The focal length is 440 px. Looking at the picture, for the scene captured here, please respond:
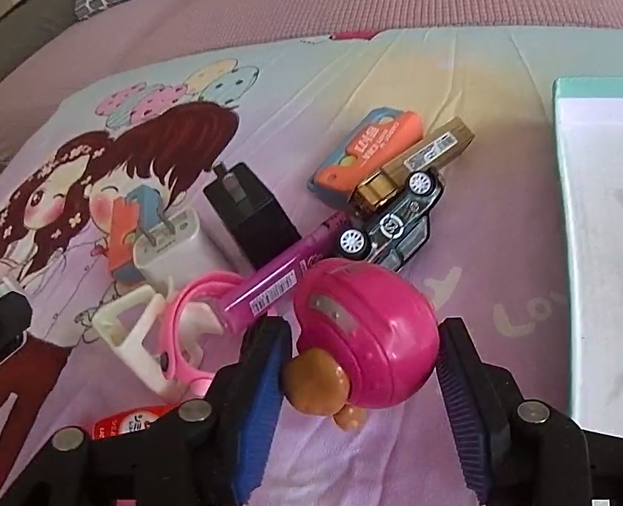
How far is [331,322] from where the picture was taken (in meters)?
0.105

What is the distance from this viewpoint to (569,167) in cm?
19.8

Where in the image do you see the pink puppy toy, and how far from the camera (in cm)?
[362,335], 10.1 cm

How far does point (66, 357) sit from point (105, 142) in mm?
224

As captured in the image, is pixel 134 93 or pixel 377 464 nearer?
pixel 377 464

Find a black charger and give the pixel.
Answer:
(250, 224)

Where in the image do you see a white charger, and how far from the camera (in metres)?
[172,251], 0.213 metres

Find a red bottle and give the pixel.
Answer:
[130,423]

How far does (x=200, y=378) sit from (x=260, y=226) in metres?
0.074

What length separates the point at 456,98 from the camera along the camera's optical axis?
10.33 inches

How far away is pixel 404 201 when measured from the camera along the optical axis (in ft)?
0.635

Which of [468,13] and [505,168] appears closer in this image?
[505,168]

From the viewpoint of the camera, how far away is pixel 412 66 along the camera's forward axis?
29.9 cm

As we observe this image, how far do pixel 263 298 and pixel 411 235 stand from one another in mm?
71

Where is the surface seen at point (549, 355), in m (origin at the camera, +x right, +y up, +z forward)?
(0.094, -0.043, 0.155)

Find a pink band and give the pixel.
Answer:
(193, 322)

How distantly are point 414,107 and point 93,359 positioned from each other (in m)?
0.257

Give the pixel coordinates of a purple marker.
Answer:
(294, 270)

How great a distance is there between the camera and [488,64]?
0.893ft

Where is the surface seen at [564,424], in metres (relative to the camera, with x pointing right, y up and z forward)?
(0.047, -0.034, 0.069)

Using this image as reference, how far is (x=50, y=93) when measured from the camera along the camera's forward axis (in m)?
0.756

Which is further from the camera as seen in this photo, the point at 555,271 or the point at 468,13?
the point at 468,13

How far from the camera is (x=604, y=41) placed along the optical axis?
254 millimetres
